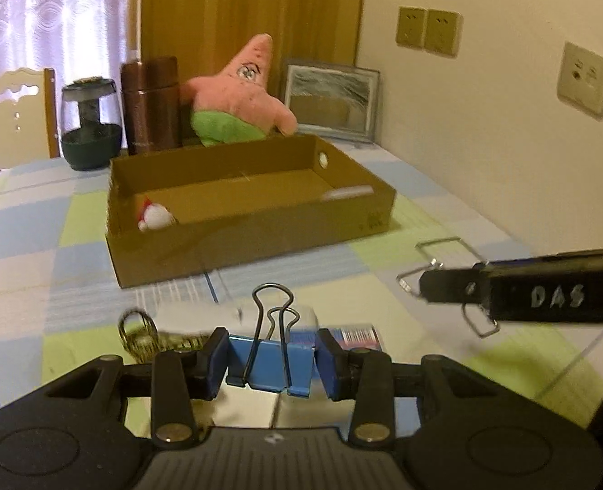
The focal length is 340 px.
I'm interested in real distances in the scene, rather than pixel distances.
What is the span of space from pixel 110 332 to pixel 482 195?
582mm

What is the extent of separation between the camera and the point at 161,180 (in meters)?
0.471

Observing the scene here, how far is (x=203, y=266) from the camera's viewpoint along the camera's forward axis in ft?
1.110

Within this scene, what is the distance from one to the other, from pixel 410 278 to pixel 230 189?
0.290m

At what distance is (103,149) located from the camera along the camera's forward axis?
0.515 metres

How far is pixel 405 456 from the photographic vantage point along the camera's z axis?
53mm

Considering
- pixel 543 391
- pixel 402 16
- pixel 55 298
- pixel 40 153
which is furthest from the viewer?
pixel 40 153

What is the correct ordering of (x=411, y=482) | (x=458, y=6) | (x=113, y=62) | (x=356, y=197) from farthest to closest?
(x=113, y=62), (x=458, y=6), (x=356, y=197), (x=411, y=482)

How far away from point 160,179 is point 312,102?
39.2 centimetres

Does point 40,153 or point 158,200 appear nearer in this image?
point 158,200

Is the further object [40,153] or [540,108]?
[40,153]

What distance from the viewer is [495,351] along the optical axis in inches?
11.51

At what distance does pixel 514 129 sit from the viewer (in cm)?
44.2

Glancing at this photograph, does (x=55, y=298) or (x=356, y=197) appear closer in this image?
(x=55, y=298)

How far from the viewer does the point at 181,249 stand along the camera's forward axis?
1.029ft

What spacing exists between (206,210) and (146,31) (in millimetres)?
409

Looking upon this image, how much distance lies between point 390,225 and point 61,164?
61.0 cm

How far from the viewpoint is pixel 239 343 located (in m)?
0.136

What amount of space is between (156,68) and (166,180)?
217mm

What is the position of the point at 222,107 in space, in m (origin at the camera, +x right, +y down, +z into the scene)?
(-0.138, -0.249, 0.565)

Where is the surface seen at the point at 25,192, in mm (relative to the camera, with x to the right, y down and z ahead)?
(-473, -96, 437)

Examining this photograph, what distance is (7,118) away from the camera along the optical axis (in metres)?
0.842

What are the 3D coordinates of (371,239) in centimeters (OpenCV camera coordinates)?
(9.0, -0.7, 43.0)
